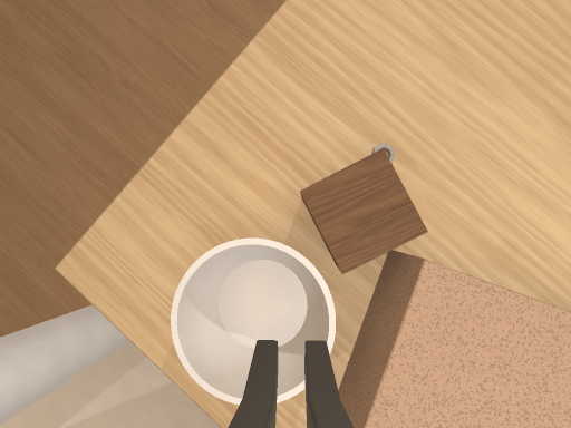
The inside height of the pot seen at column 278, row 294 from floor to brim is 5 cm.
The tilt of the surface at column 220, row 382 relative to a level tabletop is 85°.
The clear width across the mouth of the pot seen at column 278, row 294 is 10 cm.
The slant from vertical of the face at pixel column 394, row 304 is 0°.
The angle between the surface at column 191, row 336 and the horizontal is 81°.
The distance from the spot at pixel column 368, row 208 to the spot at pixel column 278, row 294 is 11 cm.
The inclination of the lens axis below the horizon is 85°.
